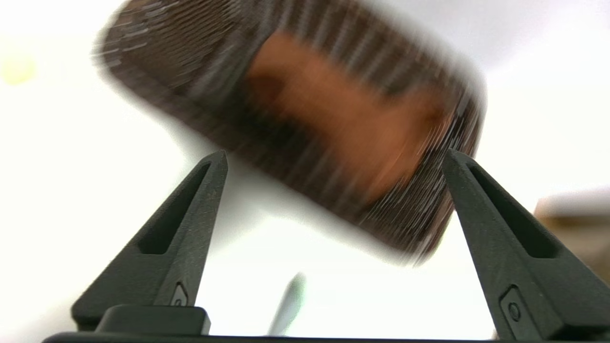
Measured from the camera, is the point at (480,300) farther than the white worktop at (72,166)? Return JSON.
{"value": true}

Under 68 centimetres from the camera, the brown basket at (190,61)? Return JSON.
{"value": true}

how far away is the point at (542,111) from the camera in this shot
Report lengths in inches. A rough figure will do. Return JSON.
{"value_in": 19}

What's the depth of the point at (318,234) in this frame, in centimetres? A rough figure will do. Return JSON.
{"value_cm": 34}

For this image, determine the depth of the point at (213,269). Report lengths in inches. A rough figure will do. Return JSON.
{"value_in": 12}

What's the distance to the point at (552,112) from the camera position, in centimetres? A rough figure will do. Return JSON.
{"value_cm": 48}

